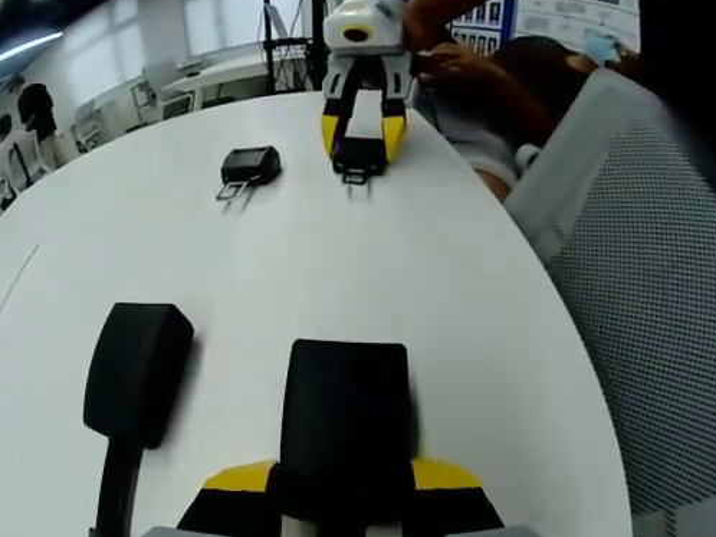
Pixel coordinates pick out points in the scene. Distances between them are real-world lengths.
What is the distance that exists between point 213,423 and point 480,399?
13.3 cm

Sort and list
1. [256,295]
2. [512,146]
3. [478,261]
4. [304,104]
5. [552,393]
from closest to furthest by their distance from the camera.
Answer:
1. [552,393]
2. [256,295]
3. [478,261]
4. [304,104]
5. [512,146]

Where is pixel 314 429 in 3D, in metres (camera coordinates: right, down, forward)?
(-0.015, 0.055, 0.094)

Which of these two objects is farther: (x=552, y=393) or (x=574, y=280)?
(x=574, y=280)

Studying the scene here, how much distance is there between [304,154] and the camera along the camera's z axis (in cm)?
31.7

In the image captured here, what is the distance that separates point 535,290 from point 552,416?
89 millimetres

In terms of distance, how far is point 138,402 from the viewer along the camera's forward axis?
10.2 cm

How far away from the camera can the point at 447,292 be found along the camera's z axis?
181 millimetres

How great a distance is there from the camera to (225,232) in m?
0.220

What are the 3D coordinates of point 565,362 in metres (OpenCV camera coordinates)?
(0.127, 0.050, 0.146)

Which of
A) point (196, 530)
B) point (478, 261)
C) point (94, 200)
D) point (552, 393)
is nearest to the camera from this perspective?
point (196, 530)

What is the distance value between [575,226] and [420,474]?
0.751 feet

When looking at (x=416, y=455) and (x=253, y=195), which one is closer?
(x=416, y=455)

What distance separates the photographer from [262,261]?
0.648 ft

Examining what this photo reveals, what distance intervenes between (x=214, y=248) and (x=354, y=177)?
5.51 inches

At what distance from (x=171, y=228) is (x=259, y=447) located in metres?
0.203

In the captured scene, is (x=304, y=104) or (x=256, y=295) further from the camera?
(x=304, y=104)

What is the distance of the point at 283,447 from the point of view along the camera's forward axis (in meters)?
0.091

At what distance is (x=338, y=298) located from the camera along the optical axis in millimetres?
176

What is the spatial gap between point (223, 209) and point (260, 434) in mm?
193

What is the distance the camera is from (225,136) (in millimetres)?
387

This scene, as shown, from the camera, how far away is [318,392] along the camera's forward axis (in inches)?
4.10

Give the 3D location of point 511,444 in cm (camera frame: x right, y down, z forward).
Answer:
(7.6, 8.1, 11.5)
